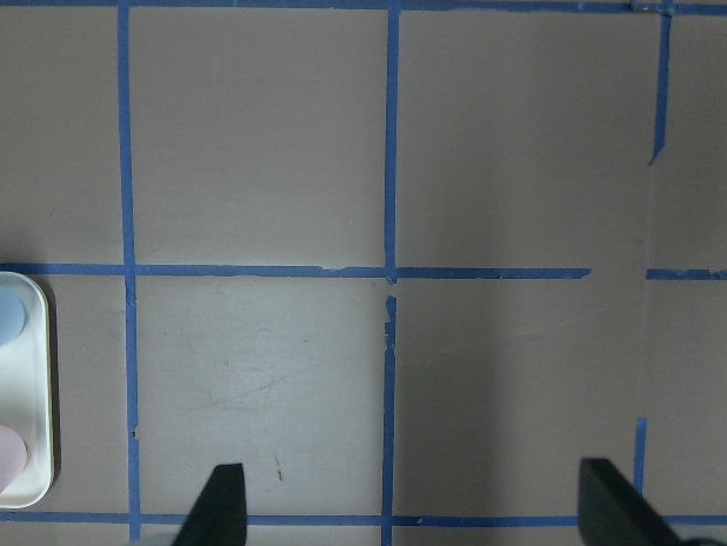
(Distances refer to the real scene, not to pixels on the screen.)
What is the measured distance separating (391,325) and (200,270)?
0.596 feet

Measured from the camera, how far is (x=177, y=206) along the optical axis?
49.7cm

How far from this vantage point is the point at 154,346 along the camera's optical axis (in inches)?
20.16

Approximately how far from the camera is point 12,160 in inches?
19.41

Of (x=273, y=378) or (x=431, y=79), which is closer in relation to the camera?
(x=431, y=79)

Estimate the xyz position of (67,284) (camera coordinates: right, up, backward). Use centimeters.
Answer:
(-27.0, -1.0, -50.6)

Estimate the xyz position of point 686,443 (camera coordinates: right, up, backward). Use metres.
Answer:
(0.310, -0.164, -0.522)

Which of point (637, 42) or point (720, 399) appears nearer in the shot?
point (637, 42)

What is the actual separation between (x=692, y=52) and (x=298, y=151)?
0.361m

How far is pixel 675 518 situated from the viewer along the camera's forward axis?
1.738 feet

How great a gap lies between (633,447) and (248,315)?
15.22 inches

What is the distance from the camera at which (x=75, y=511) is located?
0.529m

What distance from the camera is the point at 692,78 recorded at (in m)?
0.483

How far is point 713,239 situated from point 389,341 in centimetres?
31.3

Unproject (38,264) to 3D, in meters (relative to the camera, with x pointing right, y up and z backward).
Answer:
(-0.295, 0.008, -0.504)

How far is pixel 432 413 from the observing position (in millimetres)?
519

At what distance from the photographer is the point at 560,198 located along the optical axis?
496mm

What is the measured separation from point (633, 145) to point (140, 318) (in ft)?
1.558

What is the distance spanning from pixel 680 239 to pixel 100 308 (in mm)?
537

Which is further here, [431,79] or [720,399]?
[720,399]

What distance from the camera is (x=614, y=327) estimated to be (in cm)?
51.0
